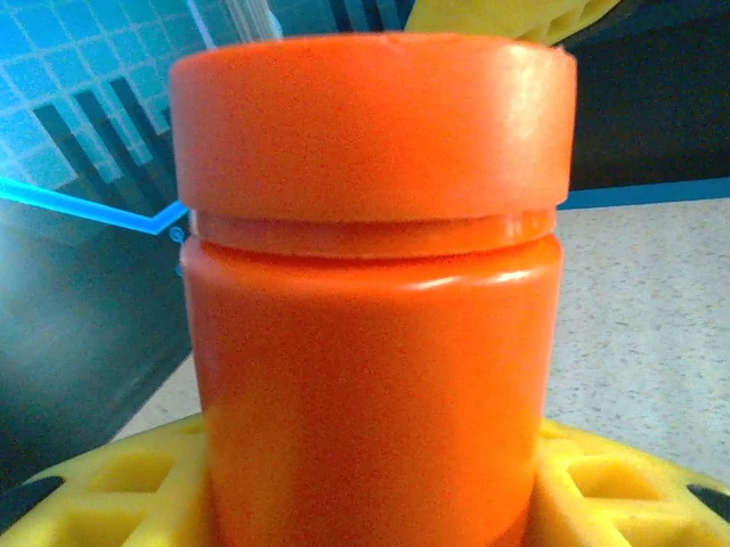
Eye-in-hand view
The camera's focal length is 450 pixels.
For the orange cap, is its width over 30 millimeters?
1) Yes 2) No
2) No

Okay, and how long is the orange cap?
1) 66 millimeters 2) 31 millimeters 3) 46 millimeters 4) 97 millimeters
3) 46 millimeters

From the orange plastic cylindrical bottle near [373, 181], how far is the orange cap near [368, 128]? No need to be exact.
5 millimeters

